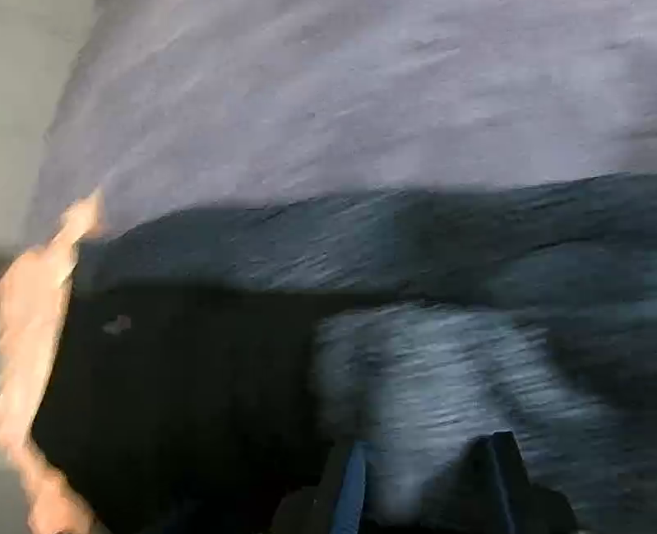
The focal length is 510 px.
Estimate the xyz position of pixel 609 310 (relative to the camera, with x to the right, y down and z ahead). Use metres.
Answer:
(0.058, 0.008, 0.094)

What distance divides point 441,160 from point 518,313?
0.177ft

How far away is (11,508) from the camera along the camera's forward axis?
111.2 cm

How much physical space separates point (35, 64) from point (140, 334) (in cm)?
164.6

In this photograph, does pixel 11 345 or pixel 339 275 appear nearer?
pixel 339 275

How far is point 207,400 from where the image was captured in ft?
0.658

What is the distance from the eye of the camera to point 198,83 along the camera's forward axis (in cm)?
28.1

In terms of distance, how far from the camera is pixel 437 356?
11.8 centimetres

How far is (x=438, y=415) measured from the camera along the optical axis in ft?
0.372

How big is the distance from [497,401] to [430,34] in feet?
0.385

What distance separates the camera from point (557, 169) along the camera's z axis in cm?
11.3

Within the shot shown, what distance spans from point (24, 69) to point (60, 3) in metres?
0.263

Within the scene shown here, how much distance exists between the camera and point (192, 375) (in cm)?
21.3

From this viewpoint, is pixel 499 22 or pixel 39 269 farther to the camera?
pixel 39 269

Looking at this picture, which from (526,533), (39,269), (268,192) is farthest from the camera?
(39,269)

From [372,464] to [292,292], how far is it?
0.065 meters

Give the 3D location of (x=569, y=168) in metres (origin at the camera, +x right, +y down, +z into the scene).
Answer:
(0.057, -0.025, 0.111)

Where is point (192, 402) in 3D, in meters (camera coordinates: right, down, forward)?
(-0.060, 0.057, 0.209)

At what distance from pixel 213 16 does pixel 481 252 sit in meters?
0.271

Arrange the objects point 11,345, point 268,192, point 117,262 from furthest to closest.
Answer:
point 11,345 → point 117,262 → point 268,192

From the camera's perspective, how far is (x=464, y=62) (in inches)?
5.53

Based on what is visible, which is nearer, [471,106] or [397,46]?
[471,106]

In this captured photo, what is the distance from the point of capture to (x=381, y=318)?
0.448ft
